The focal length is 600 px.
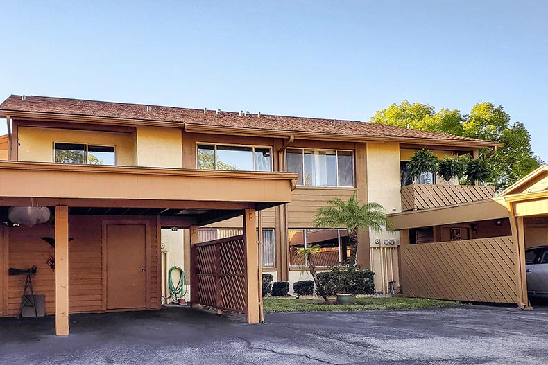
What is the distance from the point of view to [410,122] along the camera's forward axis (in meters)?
34.2

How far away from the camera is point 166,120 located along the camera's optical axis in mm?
17500

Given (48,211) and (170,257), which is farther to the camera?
(170,257)

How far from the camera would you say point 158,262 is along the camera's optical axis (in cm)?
1480

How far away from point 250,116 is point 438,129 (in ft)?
47.8

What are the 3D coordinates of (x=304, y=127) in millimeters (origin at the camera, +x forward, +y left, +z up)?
(20109, -1035, 1861)

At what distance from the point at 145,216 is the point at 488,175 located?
12.0 metres

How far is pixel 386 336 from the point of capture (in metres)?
9.66

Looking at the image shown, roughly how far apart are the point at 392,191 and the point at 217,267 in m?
8.99

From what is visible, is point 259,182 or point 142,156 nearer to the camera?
point 259,182

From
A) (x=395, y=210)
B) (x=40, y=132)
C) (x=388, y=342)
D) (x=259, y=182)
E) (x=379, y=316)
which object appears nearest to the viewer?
(x=388, y=342)

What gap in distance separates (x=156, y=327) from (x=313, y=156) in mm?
10145

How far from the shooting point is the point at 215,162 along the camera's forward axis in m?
18.6

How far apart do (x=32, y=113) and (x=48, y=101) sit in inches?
136

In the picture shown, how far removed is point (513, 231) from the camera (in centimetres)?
1439

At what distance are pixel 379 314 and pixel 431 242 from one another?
19.8 feet

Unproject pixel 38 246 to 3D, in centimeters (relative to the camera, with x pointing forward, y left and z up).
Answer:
(1362, 535, -146)

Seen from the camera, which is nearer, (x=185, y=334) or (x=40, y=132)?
(x=185, y=334)

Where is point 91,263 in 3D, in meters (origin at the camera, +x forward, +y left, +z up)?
(14.09, 4.28, -1.91)

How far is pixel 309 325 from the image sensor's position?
36.0ft

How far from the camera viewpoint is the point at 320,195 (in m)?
19.4

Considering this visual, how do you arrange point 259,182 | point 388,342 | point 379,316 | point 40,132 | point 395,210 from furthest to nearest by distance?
1. point 395,210
2. point 40,132
3. point 379,316
4. point 259,182
5. point 388,342

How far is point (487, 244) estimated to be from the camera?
15273 mm
